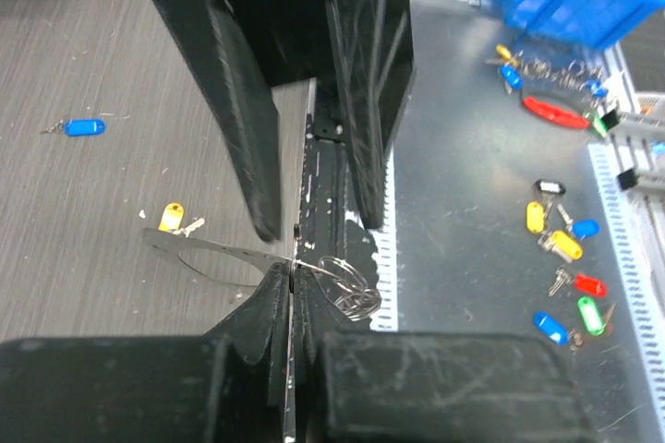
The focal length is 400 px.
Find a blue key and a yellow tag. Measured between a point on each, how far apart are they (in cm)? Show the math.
Blue key: pixel (90, 126), depth ≈ 51.1 cm
Yellow tag: pixel (174, 209), depth ≈ 48.9 cm
Gap in the image plane ≈ 15.8 cm
Depth gap = 51.1 - 48.9 = 2.2 cm
Total distance = √(gap in the image plane² + depth gap²) = √(15.8² + 2.2²) = 16.0 cm
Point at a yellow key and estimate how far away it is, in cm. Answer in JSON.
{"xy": [536, 212], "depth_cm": 57.2}
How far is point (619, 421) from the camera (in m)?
0.479
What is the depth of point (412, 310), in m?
0.489
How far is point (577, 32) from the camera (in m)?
0.710
